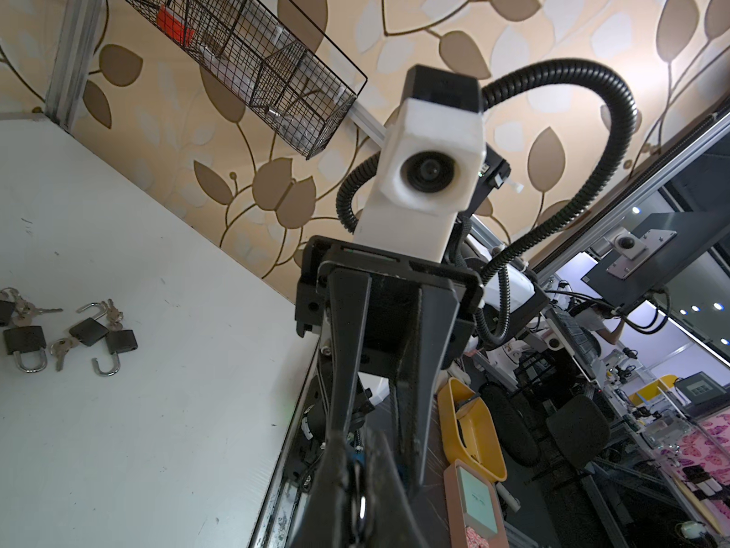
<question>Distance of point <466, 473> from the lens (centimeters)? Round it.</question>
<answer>68 cm</answer>
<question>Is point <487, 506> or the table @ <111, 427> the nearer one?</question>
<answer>The table @ <111, 427></answer>
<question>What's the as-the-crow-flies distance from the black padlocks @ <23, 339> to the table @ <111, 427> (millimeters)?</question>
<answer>141 mm</answer>
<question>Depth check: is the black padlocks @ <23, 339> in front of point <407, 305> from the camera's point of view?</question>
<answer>No</answer>
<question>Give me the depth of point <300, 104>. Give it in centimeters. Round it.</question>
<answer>54 cm</answer>
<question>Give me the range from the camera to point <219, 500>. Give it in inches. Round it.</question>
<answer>15 in</answer>
